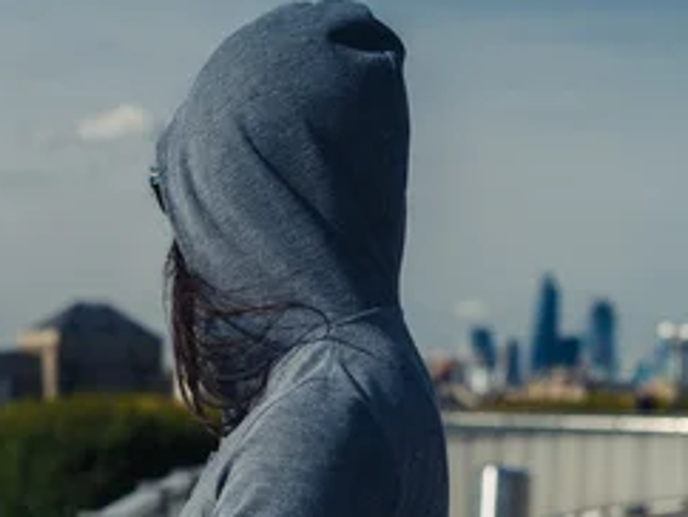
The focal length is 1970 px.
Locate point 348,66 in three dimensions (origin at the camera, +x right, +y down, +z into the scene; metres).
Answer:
(0.00, -0.20, 2.11)

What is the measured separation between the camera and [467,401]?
4471 cm

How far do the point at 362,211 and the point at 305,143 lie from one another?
103 millimetres

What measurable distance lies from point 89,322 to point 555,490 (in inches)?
1271

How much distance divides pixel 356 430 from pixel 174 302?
39cm

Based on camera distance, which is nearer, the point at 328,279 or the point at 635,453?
the point at 328,279

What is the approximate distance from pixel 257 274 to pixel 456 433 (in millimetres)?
15695

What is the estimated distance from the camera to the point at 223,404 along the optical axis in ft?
7.22

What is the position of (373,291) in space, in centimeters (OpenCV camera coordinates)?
(3, 3, 211)

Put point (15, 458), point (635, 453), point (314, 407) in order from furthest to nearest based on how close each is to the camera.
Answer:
point (15, 458) > point (635, 453) > point (314, 407)

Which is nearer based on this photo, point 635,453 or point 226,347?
point 226,347

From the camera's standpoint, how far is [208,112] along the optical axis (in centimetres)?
211

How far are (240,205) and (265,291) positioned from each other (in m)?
0.09

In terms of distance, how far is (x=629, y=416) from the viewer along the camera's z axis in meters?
40.6

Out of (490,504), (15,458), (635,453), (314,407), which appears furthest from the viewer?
(15,458)

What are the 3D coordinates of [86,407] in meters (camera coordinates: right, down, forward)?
(-3.94, 2.28, 30.01)

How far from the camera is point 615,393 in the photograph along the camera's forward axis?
171 feet

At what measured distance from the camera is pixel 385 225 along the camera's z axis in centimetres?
216

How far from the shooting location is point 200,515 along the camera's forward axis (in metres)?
2.01

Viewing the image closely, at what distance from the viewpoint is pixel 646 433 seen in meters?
26.4

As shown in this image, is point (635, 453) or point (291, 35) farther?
point (635, 453)

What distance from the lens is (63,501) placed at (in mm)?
29306

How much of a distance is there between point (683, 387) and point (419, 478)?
5439 cm
